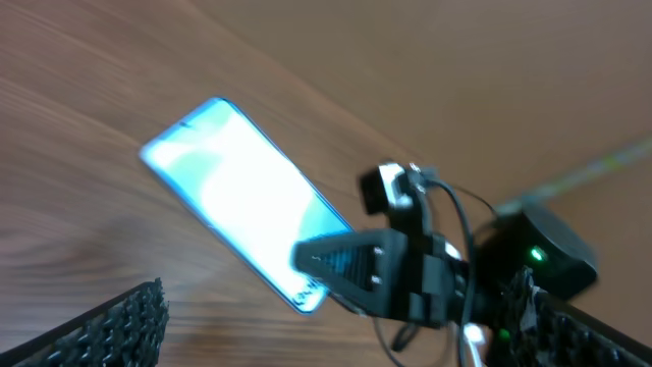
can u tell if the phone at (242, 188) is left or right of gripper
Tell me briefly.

To line up with the phone at (242, 188), the gripper must shift left.

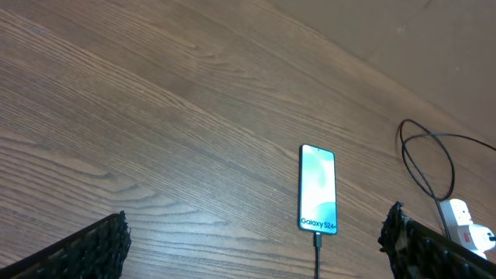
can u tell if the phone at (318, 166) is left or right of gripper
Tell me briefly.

To line up with the phone at (318, 166), the gripper must shift right.

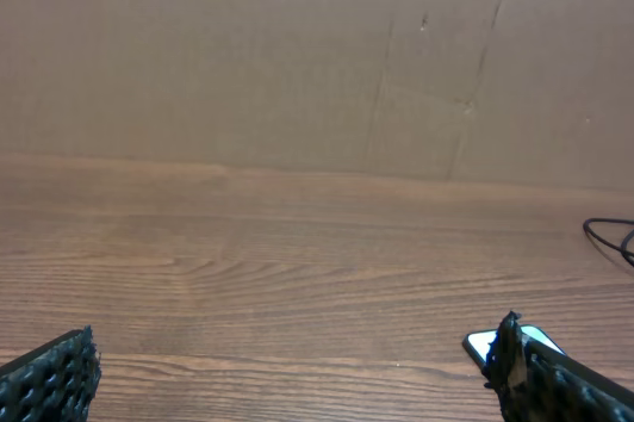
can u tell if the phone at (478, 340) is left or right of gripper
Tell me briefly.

To line up with the phone at (478, 340), the gripper must shift right.

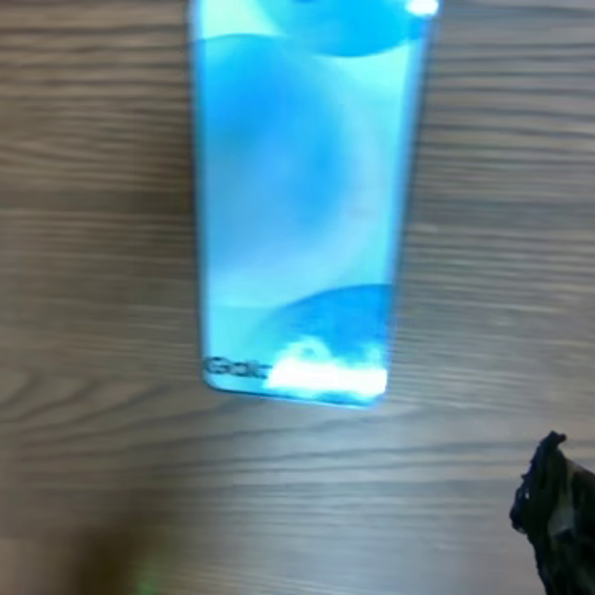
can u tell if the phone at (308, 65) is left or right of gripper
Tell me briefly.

To line up with the phone at (308, 65), the gripper must shift right.

